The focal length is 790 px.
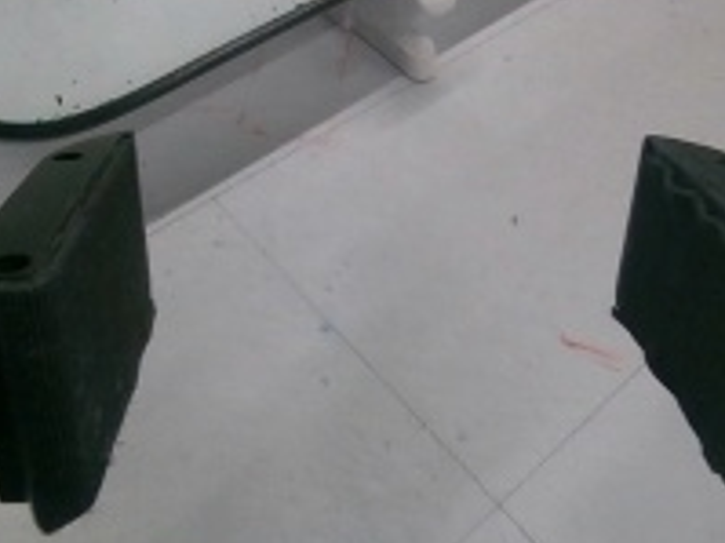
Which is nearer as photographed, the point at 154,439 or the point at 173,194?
the point at 154,439

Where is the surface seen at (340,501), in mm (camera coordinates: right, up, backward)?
(-4, -44, -152)

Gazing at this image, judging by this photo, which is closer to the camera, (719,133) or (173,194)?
(173,194)

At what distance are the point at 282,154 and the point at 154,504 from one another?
90mm

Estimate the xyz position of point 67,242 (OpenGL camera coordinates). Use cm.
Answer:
(-3.1, 0.3, -8.2)

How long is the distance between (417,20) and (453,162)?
37 mm

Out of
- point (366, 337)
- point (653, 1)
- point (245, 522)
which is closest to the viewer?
point (245, 522)

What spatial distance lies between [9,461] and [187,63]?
10.6cm

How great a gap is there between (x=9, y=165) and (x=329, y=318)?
3.38 inches

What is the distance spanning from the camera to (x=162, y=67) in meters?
0.16

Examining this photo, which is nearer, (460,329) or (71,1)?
(71,1)

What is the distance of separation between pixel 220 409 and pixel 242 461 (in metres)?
0.01

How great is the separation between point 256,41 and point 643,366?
4.39 inches

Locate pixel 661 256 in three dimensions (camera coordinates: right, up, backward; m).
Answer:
(0.038, 0.002, -0.103)

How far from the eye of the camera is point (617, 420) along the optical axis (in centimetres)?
16.8

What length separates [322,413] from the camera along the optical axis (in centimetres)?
16.1

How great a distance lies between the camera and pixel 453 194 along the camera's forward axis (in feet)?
0.64

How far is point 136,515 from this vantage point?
146mm

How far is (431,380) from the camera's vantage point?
16.8 cm

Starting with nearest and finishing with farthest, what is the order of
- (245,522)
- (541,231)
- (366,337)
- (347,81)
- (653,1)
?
(245,522)
(366,337)
(541,231)
(347,81)
(653,1)

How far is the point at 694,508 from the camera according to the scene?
0.524 ft

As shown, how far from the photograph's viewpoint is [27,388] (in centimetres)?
7.8

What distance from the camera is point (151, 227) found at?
181 millimetres
